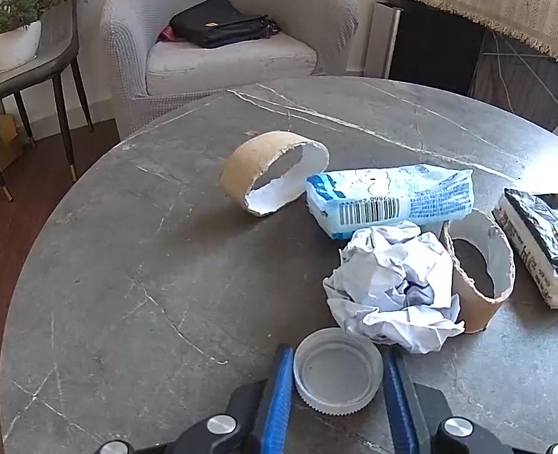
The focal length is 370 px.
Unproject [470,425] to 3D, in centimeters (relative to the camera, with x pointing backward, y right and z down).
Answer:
(-6.6, 4.2, 4.5)

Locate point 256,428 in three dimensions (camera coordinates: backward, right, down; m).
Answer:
(-0.076, -0.006, 0.046)

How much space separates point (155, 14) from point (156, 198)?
120.8 cm

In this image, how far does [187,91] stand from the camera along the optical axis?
36.07 inches

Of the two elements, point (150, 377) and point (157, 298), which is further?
point (157, 298)

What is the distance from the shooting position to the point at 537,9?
2.189 ft

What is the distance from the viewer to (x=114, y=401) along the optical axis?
115 mm

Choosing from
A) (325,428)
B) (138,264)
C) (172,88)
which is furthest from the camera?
(172,88)

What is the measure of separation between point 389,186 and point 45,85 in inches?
66.41

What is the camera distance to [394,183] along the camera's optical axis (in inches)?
6.51

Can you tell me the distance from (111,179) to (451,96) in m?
0.329

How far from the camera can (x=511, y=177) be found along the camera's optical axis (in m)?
0.226

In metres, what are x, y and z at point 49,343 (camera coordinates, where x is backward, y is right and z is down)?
(-0.132, -0.102, 0.046)

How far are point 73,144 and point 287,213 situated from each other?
59.11 inches

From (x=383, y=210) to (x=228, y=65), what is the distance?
2.938 ft

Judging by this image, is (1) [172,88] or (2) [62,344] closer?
(2) [62,344]

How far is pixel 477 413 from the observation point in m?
0.107

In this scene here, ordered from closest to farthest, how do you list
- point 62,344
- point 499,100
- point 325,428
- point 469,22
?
point 325,428 < point 62,344 < point 469,22 < point 499,100

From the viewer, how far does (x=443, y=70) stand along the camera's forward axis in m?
1.410

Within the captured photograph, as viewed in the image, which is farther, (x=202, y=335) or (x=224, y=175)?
(x=224, y=175)

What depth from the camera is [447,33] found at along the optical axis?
1.293 m

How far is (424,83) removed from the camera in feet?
4.748

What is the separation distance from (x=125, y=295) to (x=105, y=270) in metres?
0.021
